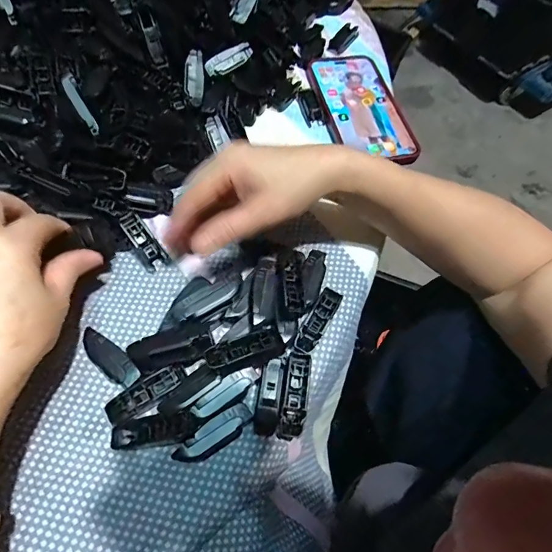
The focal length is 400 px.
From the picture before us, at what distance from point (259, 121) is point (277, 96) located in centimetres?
3.4

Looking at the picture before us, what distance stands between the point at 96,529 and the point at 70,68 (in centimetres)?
33.7

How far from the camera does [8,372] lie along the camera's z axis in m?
0.204

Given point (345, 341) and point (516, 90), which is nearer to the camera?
point (345, 341)

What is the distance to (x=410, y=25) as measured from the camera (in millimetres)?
2006

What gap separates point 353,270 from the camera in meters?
0.340

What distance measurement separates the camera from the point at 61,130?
31.3cm

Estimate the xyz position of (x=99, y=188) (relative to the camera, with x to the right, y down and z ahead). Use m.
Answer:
(-0.140, -0.069, 0.321)

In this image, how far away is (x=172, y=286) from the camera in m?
0.322

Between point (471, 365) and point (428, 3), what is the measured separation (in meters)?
2.067

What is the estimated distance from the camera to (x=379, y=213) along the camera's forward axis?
0.300m

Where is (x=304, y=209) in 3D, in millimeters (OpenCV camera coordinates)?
(19, -45, 275)

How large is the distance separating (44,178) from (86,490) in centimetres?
22.5

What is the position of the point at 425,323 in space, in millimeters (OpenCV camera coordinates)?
(162, 52, 436)

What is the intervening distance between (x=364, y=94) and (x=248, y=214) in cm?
24.6

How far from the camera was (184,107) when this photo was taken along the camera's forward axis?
0.369m

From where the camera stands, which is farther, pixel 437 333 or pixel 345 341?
pixel 437 333

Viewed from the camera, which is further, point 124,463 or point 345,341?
point 345,341

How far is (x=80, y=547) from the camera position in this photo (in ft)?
0.793

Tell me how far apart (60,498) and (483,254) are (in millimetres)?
333

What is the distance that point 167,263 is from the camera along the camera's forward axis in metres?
0.330

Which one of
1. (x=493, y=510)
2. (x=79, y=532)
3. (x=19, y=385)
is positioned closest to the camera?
(x=493, y=510)

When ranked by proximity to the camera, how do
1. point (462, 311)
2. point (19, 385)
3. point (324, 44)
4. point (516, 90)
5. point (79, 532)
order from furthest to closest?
point (516, 90), point (324, 44), point (462, 311), point (79, 532), point (19, 385)
